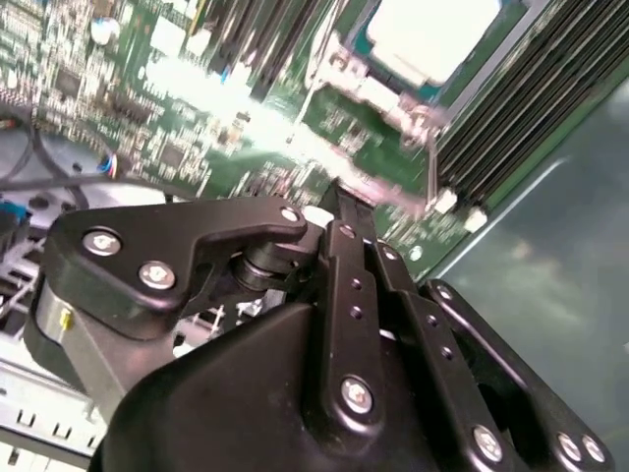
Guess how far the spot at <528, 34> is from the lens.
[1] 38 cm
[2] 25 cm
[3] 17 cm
[3] 17 cm
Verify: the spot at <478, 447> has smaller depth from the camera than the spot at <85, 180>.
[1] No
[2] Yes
[2] Yes
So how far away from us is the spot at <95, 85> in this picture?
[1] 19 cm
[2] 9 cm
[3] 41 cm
[1] 19 cm
